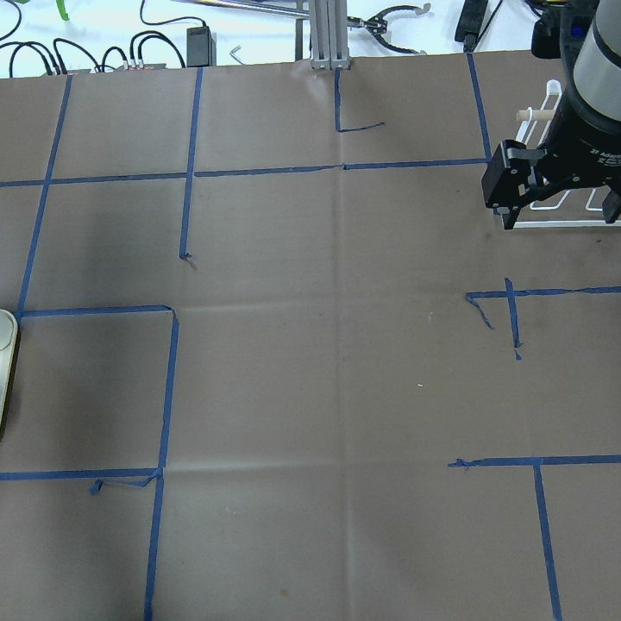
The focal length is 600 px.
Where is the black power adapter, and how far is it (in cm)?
(200, 41), 121.6 cm
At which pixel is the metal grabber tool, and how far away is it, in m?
(377, 24), 1.210 m
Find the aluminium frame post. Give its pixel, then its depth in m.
(329, 50), 1.033 m
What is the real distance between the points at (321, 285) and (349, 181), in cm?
18.9
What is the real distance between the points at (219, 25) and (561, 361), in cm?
94.4
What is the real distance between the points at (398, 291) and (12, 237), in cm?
62.1
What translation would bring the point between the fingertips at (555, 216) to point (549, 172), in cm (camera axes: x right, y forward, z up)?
-3.7, -8.6, 2.1
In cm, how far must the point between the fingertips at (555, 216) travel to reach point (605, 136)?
16.3
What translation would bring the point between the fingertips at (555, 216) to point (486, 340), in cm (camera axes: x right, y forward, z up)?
1.0, 28.6, -13.0
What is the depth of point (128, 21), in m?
1.268
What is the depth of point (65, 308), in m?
0.905
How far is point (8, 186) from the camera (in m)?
1.007
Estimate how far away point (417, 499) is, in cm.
76.5
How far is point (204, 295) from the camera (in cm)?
90.2
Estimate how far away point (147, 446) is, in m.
0.810
